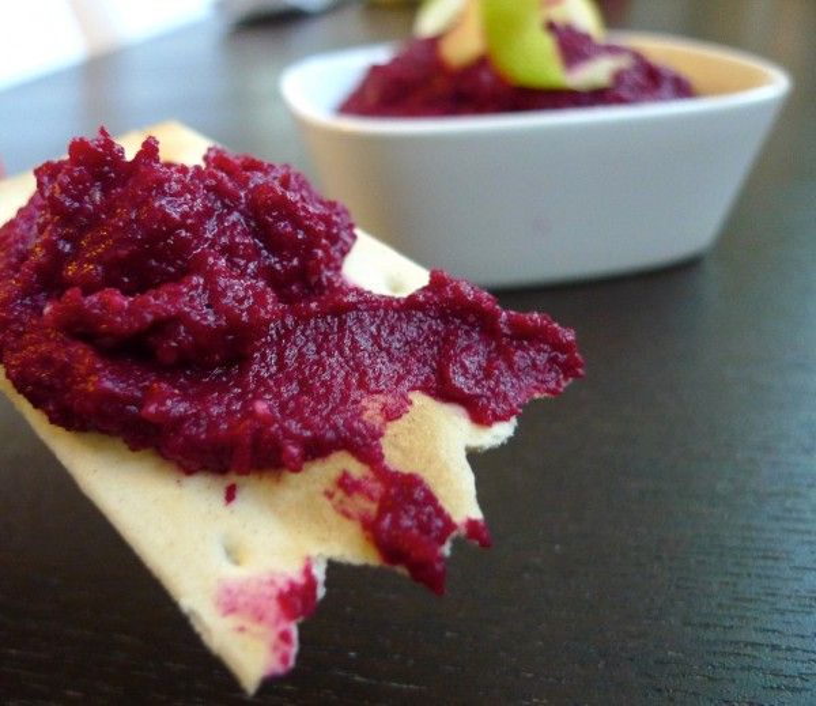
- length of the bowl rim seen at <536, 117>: 10.2 cm.
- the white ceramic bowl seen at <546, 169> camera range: 25.2 cm.
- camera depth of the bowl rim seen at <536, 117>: 24.8 cm.
